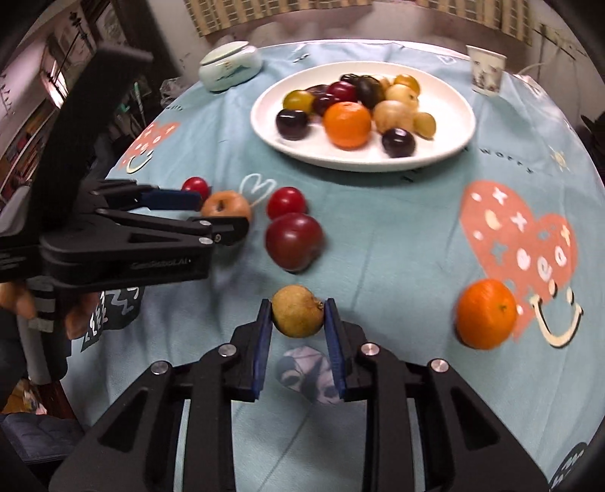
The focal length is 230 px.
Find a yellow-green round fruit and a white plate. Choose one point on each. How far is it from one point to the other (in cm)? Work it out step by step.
Yellow-green round fruit: pixel (297, 310), depth ~ 10.5 cm
White plate: pixel (439, 100), depth ~ 20.8 cm
Offset across the image ~ 27.6 cm
Depth offset = 20.8 - 10.5 = 10.3 cm
Straight-line distance = sqrt(offset across the image**2 + depth offset**2) = sqrt(27.6**2 + 10.3**2) = 29.5 cm
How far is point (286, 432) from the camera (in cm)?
11.5
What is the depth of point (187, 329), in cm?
16.3
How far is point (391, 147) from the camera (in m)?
0.173
